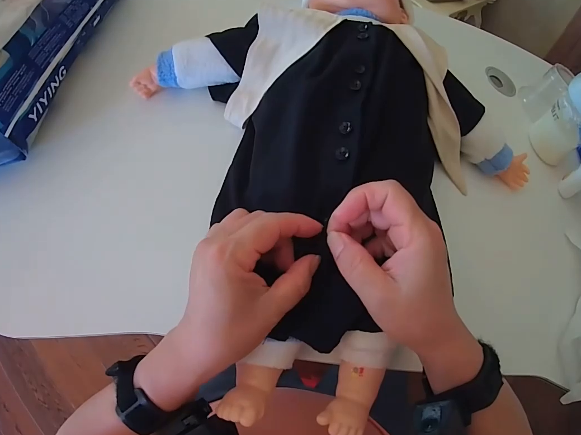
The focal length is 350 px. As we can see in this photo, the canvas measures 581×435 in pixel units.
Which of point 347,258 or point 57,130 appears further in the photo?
point 57,130

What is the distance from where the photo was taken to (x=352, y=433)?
0.216 metres

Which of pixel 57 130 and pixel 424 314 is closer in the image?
pixel 424 314

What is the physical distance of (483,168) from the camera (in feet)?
1.132

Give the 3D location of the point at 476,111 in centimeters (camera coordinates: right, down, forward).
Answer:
(20.5, -11.9, 32.6)

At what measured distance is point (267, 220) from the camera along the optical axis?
0.202 m

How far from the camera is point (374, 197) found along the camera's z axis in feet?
0.646

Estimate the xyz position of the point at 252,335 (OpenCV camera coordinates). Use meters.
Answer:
(-0.022, 0.071, 0.197)

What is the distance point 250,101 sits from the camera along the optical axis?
1.077ft

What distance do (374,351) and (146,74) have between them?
0.359 m

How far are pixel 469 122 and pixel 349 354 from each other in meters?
0.262

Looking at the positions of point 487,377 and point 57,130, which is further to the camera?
point 57,130

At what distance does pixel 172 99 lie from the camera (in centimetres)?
36.3

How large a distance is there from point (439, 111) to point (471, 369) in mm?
238

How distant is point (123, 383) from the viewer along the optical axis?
0.201m

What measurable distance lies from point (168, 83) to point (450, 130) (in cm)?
30.0

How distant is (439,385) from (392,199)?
13.5 cm

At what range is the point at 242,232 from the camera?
19.5 cm

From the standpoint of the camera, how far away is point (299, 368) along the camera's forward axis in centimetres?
48.1

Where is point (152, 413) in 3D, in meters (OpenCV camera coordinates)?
(-0.092, 0.133, 0.193)

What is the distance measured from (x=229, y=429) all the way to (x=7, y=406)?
1.201 meters
